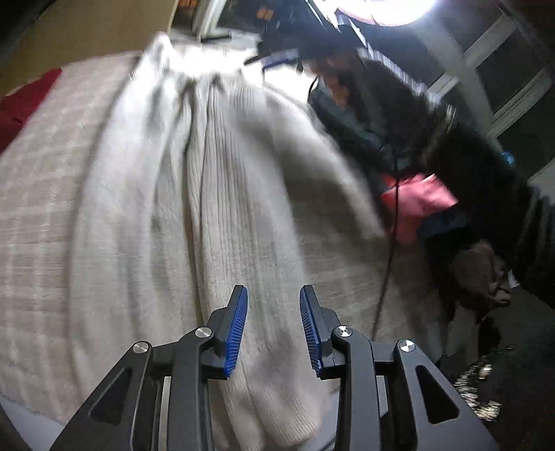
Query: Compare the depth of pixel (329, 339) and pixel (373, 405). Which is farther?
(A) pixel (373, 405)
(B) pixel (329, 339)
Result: (B)
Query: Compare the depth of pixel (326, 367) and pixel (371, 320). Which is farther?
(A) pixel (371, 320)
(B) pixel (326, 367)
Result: (A)
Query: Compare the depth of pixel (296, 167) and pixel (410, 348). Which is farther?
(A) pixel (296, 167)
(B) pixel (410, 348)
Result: (A)
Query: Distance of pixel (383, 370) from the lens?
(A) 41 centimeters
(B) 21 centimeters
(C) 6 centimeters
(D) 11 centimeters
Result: (C)
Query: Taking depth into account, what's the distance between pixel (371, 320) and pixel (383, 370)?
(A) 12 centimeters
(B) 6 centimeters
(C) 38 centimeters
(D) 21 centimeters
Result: (A)
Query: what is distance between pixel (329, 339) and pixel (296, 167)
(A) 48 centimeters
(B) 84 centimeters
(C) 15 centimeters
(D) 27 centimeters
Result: (C)
